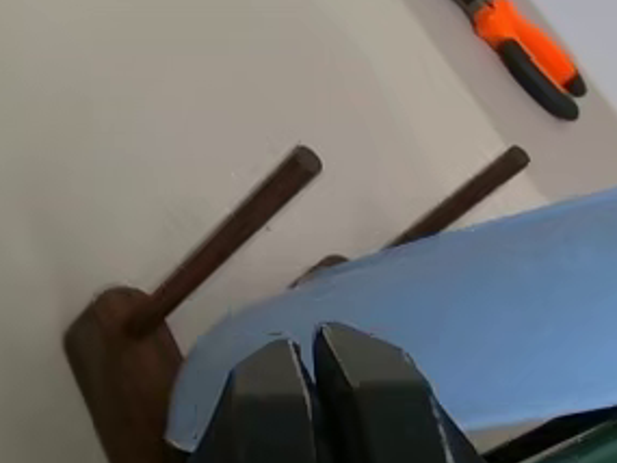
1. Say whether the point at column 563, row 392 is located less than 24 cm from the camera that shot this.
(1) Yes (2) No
(1)
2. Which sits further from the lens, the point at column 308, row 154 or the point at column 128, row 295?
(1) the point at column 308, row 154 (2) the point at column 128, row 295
(2)
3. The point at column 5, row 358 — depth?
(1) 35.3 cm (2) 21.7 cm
(2)
